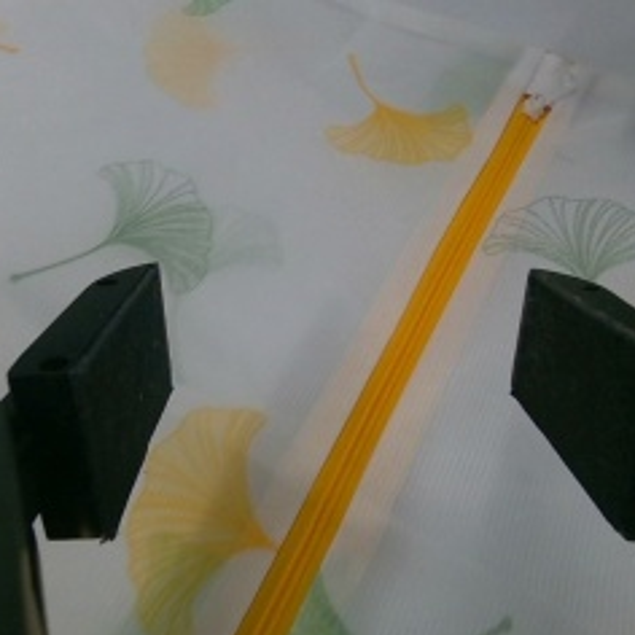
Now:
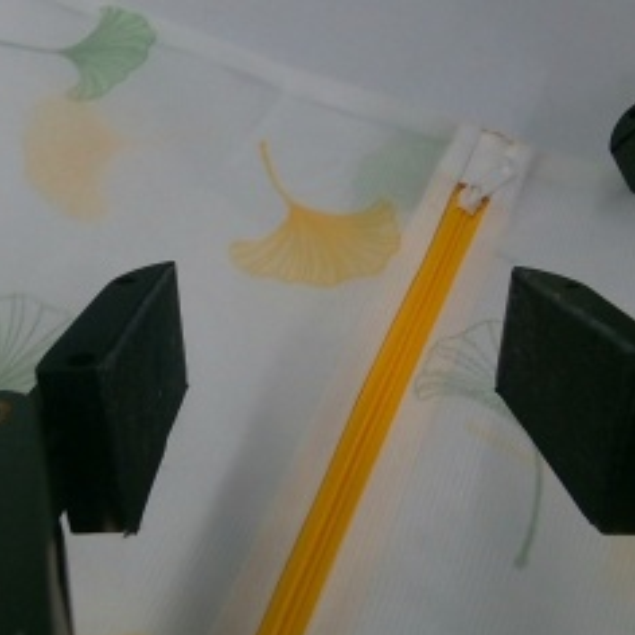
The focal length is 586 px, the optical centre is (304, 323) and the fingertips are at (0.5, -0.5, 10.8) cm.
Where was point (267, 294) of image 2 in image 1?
[357, 169]
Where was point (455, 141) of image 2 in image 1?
[521, 60]
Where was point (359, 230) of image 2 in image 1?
[435, 126]
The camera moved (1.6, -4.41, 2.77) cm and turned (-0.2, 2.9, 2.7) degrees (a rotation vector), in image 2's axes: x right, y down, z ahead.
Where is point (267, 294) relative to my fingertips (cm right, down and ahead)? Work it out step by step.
In image 1: (357, 169)
Lens distortion: small
Without the rotation = (357, 169) rotated by (0.2, -2.9, -2.7) degrees = (320, 166)
Disparity in y = 166 - 294 = -128 px
Pixels from centre = 166 - 323 = -157 px
Depth = (focal length · move down - pixels from centre · move ahead) / disparity = (586 · (-4.41) - (-157) · 2.77) / (-128) = (-2584.26 - (-434.89)) / (-128) = -2149.37 / (-128) = 16.8 cm
Right of the camera = (x - centre x) · depth / focal length = (267 - 304) · 16.8 / 586 = -1.1 cm
Down from the camera = (y - centre y) · depth / focal length = (294 - 323) · 16.8 / 586 = -0.8 cm
Offset = (right, down, depth) - fingertips = (-1.1, -0.8, 16.8) - (0.5, -0.5, 10.8) = (-1.6, -0.3, 6.0) cm
Is that point where the fingertips would close? no
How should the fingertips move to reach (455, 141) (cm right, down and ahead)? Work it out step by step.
In image 1: (521, 60)
Lens distortion: small
Without the rotation = (521, 60) rotated by (0.2, -2.9, -2.7) degrees = (476, 53)
Disparity in y = 53 - 141 = -88 px
Pixels from centre = 53 - 323 = -270 px
Depth = (focal length · move down - pixels from centre · move ahead) / disparity = (586 · (-4.41) - (-270) · 2.77) / (-88) = (-2584.26 - (-747.9)) / (-88) = -1836.36 / (-88) = 20.9 cm
Right of the camera = (x - centre x) · depth / focal length = (455 - 304) · 20.9 / 586 = 5.4 cm
Down from the camera = (y - centre y) · depth / focal length = (141 - 323) · 20.9 / 586 = -6.5 cm
Offset = (right, down, depth) - fingertips = (5.4, -6.5, 20.9) - (0.5, -0.5, 10.8) = (4.9, -6.0, 10.1) cm
Is that point where the fingertips would close? no
